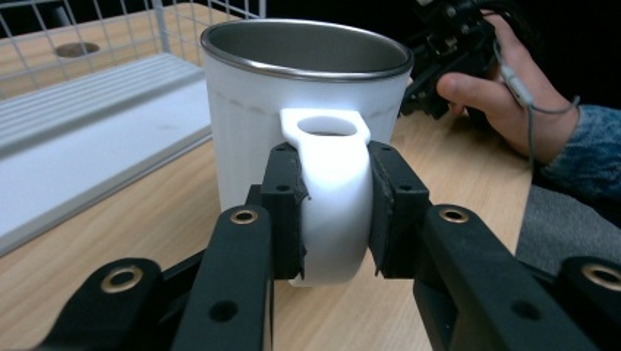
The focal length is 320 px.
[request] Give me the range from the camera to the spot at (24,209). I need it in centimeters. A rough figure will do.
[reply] roughly 19 cm
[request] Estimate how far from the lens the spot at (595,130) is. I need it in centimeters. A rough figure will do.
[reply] roughly 25 cm
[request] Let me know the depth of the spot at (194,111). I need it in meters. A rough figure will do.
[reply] roughly 0.29 m
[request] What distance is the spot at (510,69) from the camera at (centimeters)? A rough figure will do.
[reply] roughly 25 cm
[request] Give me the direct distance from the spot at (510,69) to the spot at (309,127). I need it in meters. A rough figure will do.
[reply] roughly 0.23 m
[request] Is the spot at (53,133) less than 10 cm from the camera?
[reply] nope
